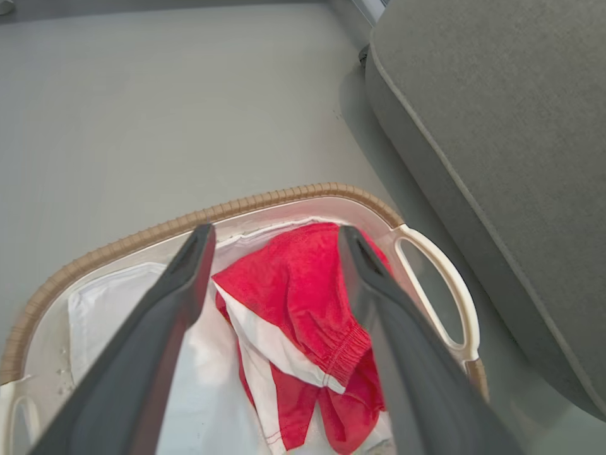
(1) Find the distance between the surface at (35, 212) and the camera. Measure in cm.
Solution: 29.8
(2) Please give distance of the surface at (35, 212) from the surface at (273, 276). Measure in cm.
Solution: 27.8
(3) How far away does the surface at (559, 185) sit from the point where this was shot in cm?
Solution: 28.5
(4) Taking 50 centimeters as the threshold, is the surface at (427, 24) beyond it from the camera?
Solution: no
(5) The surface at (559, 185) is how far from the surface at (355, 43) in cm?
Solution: 44.1
